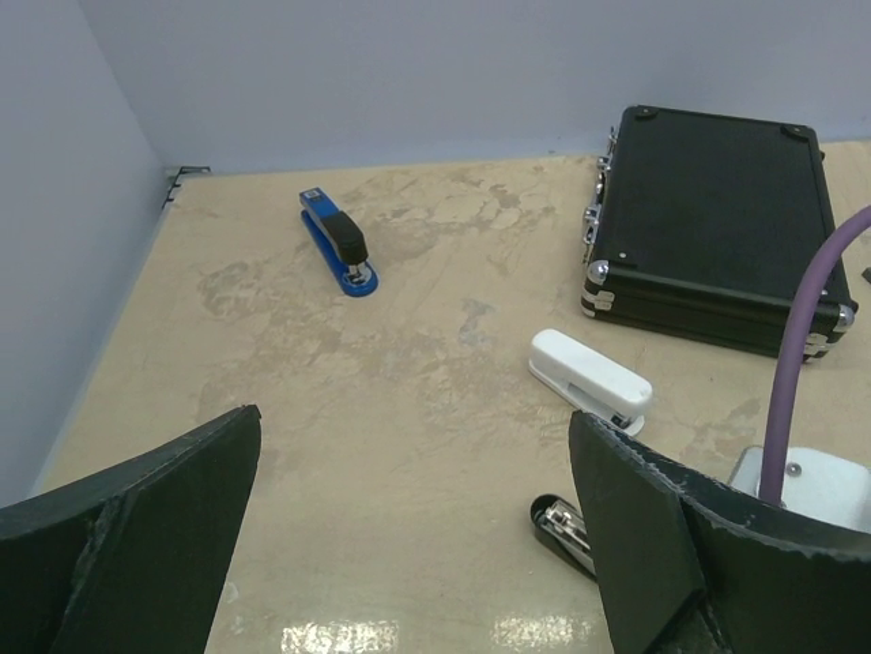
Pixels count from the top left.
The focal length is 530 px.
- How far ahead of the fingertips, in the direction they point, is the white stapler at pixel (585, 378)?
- 0.159 m
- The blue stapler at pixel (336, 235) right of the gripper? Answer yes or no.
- No
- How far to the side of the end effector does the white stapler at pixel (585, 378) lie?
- 0.116 m right
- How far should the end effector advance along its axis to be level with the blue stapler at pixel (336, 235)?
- 0.316 m
